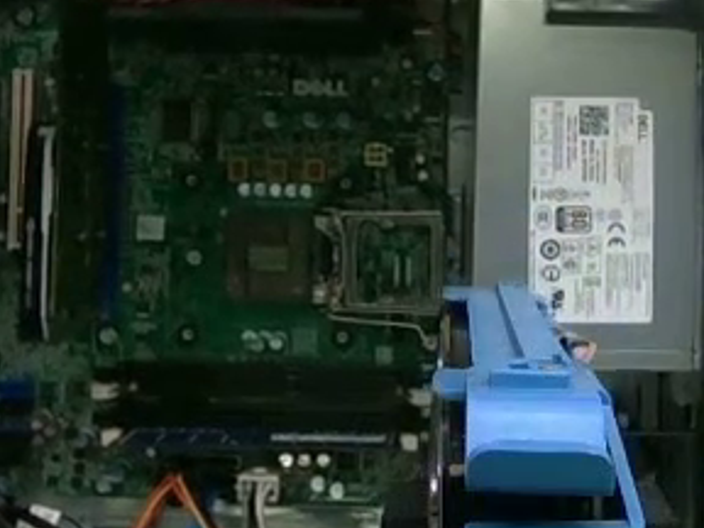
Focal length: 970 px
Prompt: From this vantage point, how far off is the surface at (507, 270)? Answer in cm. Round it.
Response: 33 cm

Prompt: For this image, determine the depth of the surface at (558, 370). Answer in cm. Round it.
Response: 14 cm

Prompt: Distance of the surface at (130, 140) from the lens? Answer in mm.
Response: 483 mm

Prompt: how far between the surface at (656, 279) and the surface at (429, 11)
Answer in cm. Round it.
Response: 15 cm

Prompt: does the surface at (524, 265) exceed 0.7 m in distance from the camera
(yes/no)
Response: no

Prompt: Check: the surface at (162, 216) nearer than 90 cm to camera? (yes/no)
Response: yes

